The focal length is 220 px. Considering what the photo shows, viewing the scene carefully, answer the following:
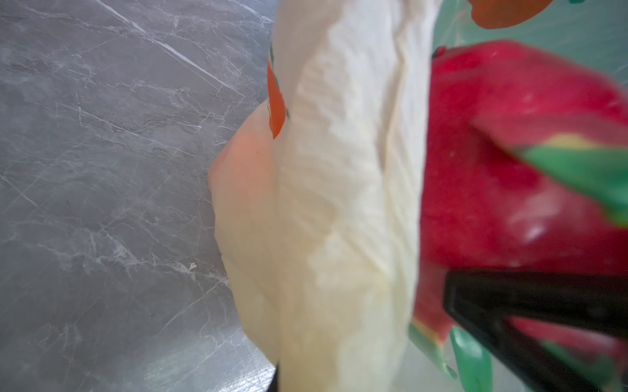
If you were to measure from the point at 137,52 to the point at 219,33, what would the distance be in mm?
106

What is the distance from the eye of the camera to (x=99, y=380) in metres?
0.194

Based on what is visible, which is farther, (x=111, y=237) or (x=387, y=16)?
(x=111, y=237)

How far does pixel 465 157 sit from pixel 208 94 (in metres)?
0.300

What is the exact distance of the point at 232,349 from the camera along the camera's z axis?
221 millimetres

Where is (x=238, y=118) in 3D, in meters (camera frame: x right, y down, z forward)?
(-0.088, -0.090, 0.285)

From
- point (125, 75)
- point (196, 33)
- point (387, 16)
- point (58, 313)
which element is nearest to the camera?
point (387, 16)

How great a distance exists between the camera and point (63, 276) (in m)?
0.207

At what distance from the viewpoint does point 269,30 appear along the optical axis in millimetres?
333

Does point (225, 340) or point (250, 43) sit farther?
point (250, 43)

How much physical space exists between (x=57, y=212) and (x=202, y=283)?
157 mm

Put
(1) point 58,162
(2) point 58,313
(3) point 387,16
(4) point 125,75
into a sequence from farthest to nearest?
(4) point 125,75 > (1) point 58,162 > (2) point 58,313 > (3) point 387,16

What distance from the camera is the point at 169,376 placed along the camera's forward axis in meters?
0.205

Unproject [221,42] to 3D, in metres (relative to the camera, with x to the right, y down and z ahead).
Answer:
(-0.119, -0.197, 0.309)

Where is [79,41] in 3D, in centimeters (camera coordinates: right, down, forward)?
(-27.6, -17.2, 26.7)

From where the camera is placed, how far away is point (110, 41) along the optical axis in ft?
0.904

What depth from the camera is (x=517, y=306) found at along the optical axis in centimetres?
6.2

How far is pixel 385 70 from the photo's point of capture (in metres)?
0.050

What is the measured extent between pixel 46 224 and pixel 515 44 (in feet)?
1.177

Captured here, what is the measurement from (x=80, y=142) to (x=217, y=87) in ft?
0.524

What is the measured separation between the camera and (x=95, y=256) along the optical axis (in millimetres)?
216

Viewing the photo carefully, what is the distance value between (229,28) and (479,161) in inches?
14.51

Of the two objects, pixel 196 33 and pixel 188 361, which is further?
pixel 196 33
